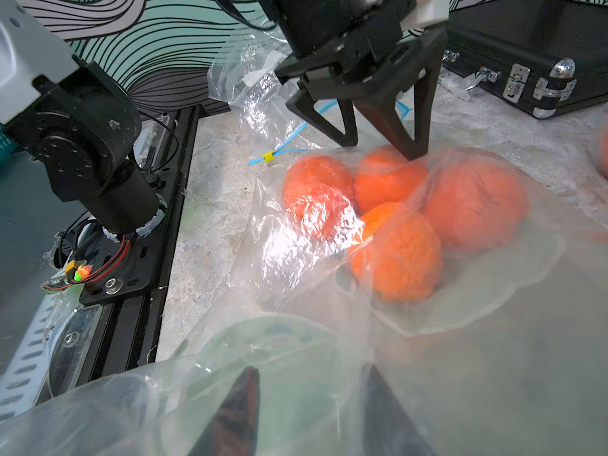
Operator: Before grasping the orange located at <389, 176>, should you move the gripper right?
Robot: yes
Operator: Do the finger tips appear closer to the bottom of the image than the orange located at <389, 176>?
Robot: Yes.
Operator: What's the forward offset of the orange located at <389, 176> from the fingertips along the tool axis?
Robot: 15.2 cm forward.
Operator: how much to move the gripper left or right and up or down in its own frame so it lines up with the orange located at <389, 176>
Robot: 6.9 cm right / 2.4 cm up.
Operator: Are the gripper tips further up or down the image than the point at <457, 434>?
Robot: Up.
